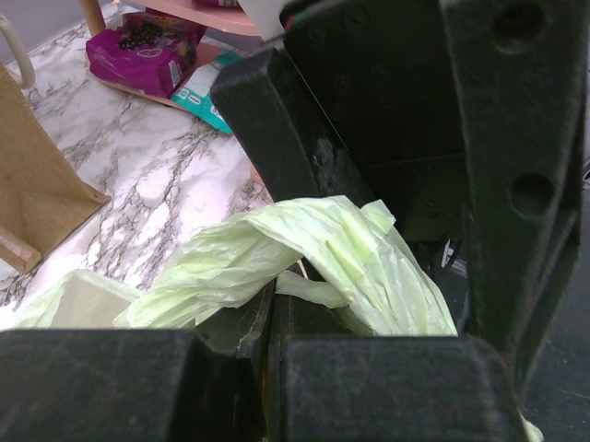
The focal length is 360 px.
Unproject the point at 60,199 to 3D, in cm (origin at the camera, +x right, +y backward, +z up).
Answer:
(-31.1, -46.9, 3.4)

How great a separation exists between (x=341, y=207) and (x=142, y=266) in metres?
0.447

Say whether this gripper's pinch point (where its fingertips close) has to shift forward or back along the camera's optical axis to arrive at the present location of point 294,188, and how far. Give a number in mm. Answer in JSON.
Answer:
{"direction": "back", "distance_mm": 47}

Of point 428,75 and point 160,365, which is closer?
point 160,365

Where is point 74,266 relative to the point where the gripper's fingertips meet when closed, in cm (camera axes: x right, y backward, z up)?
(-28.1, -31.1, -3.4)

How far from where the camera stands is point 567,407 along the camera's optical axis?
0.450m

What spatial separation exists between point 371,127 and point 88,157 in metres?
0.575

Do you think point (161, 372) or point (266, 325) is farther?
point (266, 325)

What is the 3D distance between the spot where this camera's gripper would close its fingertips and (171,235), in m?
0.394

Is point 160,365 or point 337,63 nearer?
point 160,365

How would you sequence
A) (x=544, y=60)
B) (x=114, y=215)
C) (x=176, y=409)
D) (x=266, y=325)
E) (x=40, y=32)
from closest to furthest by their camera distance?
(x=176, y=409), (x=544, y=60), (x=266, y=325), (x=114, y=215), (x=40, y=32)

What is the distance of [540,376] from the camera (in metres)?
0.467

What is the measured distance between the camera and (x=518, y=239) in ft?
0.254

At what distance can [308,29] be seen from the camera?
8.5 centimetres

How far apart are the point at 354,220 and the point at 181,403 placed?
6.0cm

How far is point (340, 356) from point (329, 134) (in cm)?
7.9

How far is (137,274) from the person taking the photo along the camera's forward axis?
1.530 ft

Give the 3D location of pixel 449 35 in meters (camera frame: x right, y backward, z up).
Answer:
(0.026, -0.061, 0.032)

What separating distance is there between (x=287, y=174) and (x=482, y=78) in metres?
0.052

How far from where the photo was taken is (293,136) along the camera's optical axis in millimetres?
92

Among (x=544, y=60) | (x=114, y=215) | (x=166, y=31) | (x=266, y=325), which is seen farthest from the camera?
(x=166, y=31)

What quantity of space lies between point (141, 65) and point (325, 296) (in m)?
0.595

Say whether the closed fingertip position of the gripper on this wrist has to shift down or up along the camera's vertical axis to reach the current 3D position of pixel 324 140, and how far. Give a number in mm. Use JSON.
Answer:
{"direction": "up", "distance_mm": 42}

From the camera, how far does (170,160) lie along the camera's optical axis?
0.576m

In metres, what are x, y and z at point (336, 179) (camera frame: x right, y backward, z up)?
(0.011, -0.104, 0.013)

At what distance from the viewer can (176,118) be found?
24.78 inches

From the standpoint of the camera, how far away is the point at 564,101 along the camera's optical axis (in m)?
0.063
